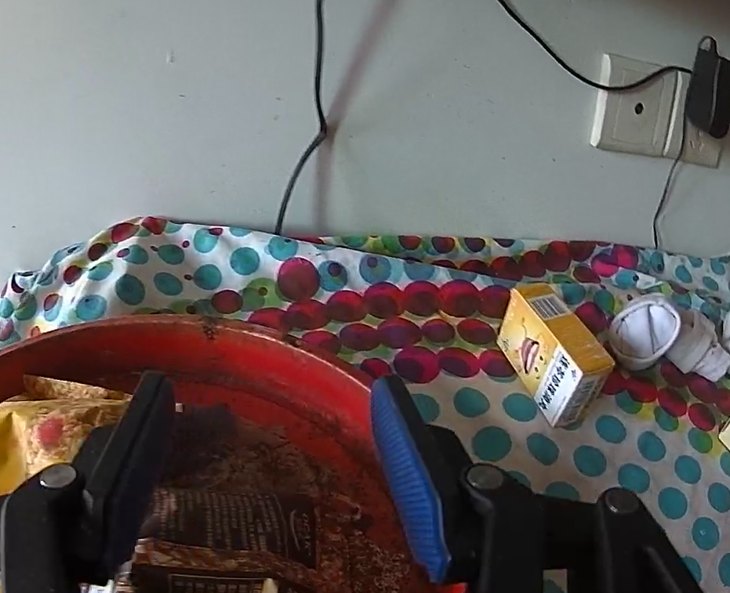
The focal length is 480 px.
Using depth, how far is the point at (x=190, y=424) from the point at (x=444, y=361)?
a: 174 mm b: 283 mm
a
Using depth, how far is the point at (x=103, y=291) from the point at (x=324, y=561)?
a: 249 mm b: 2305 mm c: 523 mm d: 1098 mm
a
Using depth, how far is the point at (x=262, y=23) from the point at (x=558, y=382)?
a: 113 mm b: 328 mm c: 193 mm
b
For the point at (x=558, y=382) and the point at (x=324, y=561), which is farther from the camera?
a: the point at (x=324, y=561) b: the point at (x=558, y=382)
b
Camera-wise, the point at (x=444, y=361) or the point at (x=190, y=424), which is closer?
a: the point at (x=444, y=361) b: the point at (x=190, y=424)
b
How far back from the lens is the point at (x=481, y=370)?
a: 651 mm b: 332 mm
b
